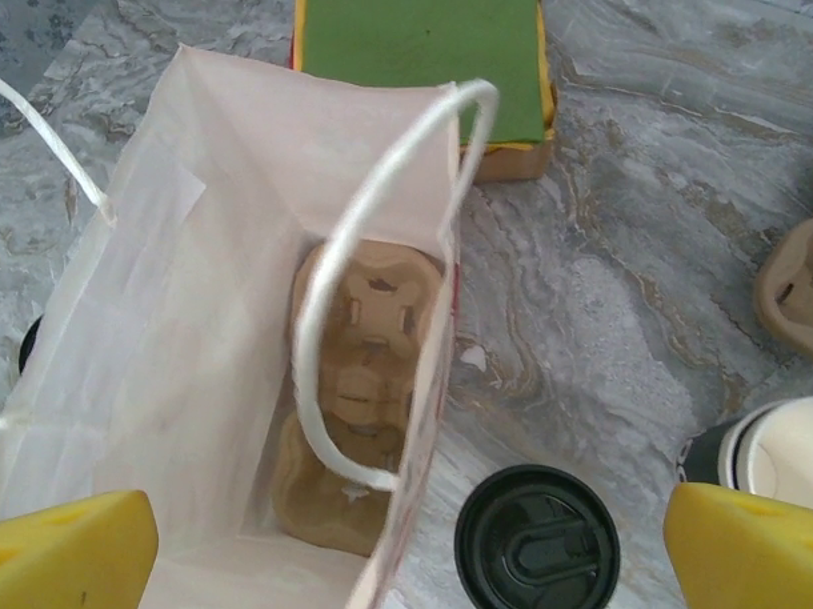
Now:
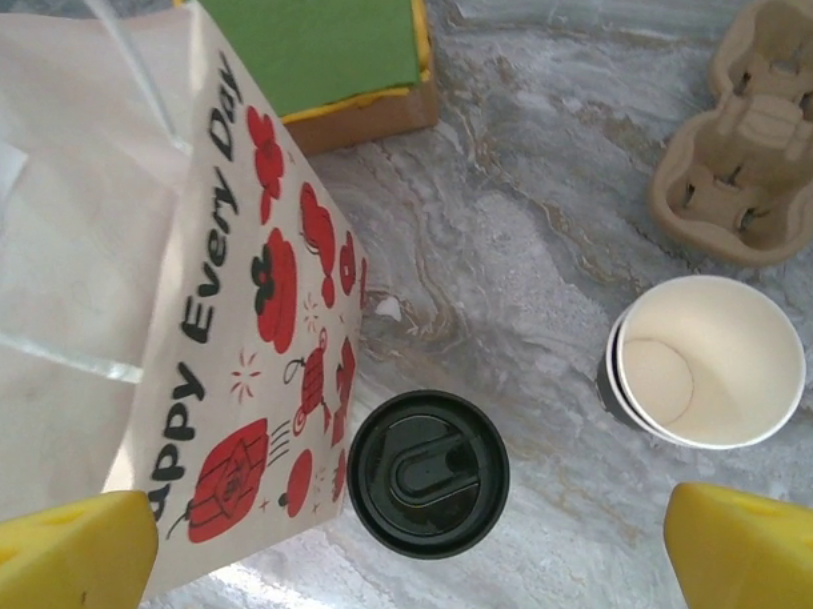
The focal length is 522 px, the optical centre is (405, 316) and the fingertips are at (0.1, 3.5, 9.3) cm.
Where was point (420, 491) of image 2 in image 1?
[535, 571]
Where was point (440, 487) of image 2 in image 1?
[557, 571]
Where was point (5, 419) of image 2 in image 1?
[142, 452]
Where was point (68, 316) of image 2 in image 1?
[201, 346]
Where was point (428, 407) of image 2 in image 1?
[548, 486]
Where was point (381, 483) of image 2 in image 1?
[496, 557]
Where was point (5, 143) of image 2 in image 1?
[190, 172]
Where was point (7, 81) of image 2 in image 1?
[205, 112]
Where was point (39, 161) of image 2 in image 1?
[209, 190]
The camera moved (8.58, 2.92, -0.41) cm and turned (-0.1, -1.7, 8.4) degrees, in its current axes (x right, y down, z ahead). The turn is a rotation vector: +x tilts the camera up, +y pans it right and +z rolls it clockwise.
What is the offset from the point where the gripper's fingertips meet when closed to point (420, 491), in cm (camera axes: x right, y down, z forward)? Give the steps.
In image 1: (535, 571)
Lens distortion: small
Corrected for the turn = (535, 571) rotated by (0.1, 1.7, -8.4) degrees = (588, 549)
Disparity in x = 588 - 420 = 168 px
Pixels from centre = 588 - 405 = 183 px
Depth = (focal length * move right - pixels from centre * move ahead) / disparity = (522 * 8.58 - 183 * (-0.41)) / 168 = (4478.76 - (-75.03)) / 168 = 4553.79 / 168 = 27.1 cm
Right of the camera = (x - centre x) * depth / focal length = (420 - 405) * 27.1 / 522 = 0.8 cm
Down from the camera = (y - centre y) * depth / focal length = (491 - 316) * 27.1 / 522 = 9.1 cm
From the fingertips = (right, down, depth) - fingertips = (0.8, 9.1, 27.1) - (0.1, 3.5, 9.3) = (0.7, 5.6, 17.8) cm
Would the fingertips close on that exact spot? no
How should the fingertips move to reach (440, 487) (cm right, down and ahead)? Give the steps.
In image 1: (557, 571)
Lens distortion: small
Corrected for the turn = (557, 571) rotated by (0.1, 1.7, -8.4) degrees = (610, 546)
Disparity in x = 610 - 440 = 170 px
Pixels from centre = 610 - 405 = 205 px
Depth = (focal length * move right - pixels from centre * move ahead) / disparity = (522 * 8.58 - 205 * (-0.41)) / 170 = (4478.76 - (-84.05)) / 170 = 4562.81 / 170 = 26.8 cm
Right of the camera = (x - centre x) * depth / focal length = (440 - 405) * 26.8 / 522 = 1.8 cm
Down from the camera = (y - centre y) * depth / focal length = (487 - 316) * 26.8 / 522 = 8.8 cm
From the fingertips = (right, down, depth) - fingertips = (1.8, 8.8, 26.8) - (0.1, 3.5, 9.3) = (1.7, 5.3, 17.5) cm
Would the fingertips close on that exact spot? no
